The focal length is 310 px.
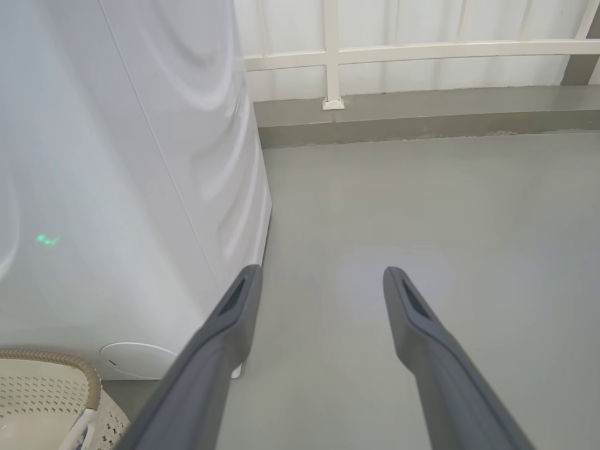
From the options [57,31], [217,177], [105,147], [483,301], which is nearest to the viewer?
[57,31]

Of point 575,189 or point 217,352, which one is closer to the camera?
point 217,352

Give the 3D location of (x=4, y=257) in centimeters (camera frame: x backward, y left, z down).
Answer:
(-27.9, 27.0, 3.0)

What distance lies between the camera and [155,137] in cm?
24.2

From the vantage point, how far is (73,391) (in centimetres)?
37.2

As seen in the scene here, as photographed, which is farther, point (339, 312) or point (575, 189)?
point (575, 189)

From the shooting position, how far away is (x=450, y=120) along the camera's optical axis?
903 millimetres

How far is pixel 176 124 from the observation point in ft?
0.908

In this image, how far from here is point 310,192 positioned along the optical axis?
0.780 m

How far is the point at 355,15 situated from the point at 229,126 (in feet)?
2.295

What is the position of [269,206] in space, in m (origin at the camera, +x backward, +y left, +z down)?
(-0.696, 0.069, -0.041)

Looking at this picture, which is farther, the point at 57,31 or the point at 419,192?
the point at 419,192

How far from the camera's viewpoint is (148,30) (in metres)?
0.234

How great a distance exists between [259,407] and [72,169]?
0.353 meters

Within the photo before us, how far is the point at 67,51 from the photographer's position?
0.534 feet

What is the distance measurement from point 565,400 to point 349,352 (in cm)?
27.5

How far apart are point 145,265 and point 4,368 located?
0.923 feet

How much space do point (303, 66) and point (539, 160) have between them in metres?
0.703

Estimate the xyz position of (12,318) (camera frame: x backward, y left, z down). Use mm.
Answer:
(-327, 307, 100)

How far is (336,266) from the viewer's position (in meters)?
0.578

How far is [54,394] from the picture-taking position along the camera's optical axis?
1.265ft

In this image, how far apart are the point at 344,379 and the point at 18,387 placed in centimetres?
41.8

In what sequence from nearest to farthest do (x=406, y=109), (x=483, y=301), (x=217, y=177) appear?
(x=217, y=177) → (x=483, y=301) → (x=406, y=109)
